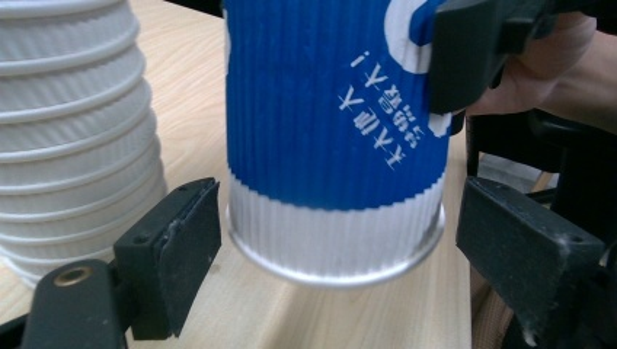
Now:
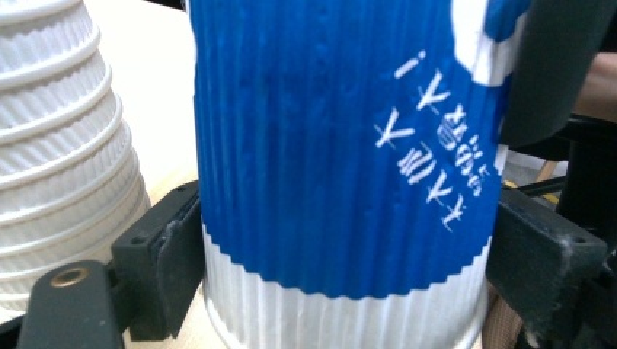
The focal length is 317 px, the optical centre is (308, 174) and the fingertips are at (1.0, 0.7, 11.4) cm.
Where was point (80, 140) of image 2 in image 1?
[110, 123]
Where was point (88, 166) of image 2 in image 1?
[113, 147]
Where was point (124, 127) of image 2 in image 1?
[151, 115]
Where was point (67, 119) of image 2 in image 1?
[100, 104]
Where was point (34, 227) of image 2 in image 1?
[61, 198]
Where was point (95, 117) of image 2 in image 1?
[124, 104]
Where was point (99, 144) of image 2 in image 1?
[126, 129]
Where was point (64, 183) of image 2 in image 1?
[91, 161]
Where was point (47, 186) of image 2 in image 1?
[76, 162]
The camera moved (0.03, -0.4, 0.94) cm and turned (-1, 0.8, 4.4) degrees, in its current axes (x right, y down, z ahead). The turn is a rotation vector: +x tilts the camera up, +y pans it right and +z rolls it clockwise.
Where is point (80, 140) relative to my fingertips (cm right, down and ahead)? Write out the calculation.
Match in image 1: (110, 123)
Lens distortion: small
Corrected for the turn = (110, 123) rotated by (1, -0.8, -4.4) degrees = (100, 133)
Parallax in x = 100 - 80 = 20 px
Pixels from centre = 100 - 308 = -208 px
Depth = (focal length * move right - pixels from centre * move ahead) / parallax = (317 * 0.03 - (-208) * 0.94) / 20 = (9.51 - (-195.52)) / 20 = 205.03 / 20 = 10.3 cm
Right of the camera = (x - centre x) * depth / focal length = (80 - 308) * 10.3 / 317 = -7.4 cm
Down from the camera = (y - centre y) * depth / focal length = (140 - 174) * 10.3 / 317 = -1.1 cm
Offset = (right, down, depth) - fingertips = (-7.4, -1.1, 10.3) - (1.0, 0.7, 11.4) = (-8.4, -1.8, -1.1) cm
Between the fingers? no
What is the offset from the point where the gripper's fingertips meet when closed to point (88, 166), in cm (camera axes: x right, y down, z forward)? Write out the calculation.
Match in image 1: (113, 147)
Lens distortion: small
Corrected for the turn = (113, 147) rotated by (1, -0.8, -4.4) degrees = (105, 157)
Parallax in x = 105 - 88 = 17 px
Pixels from centre = 105 - 308 = -203 px
Depth = (focal length * move right - pixels from centre * move ahead) / parallax = (317 * 0.03 - (-203) * 0.94) / 17 = (9.51 - (-190.82)) / 17 = 200.33 / 17 = 11.8 cm
Right of the camera = (x - centre x) * depth / focal length = (88 - 308) * 11.8 / 317 = -8.2 cm
Down from the camera = (y - centre y) * depth / focal length = (166 - 174) * 11.8 / 317 = -0.3 cm
Offset = (right, down, depth) - fingertips = (-8.2, -0.3, 11.8) - (1.0, 0.7, 11.4) = (-9.2, -1.0, 0.4) cm
Between the fingers? no
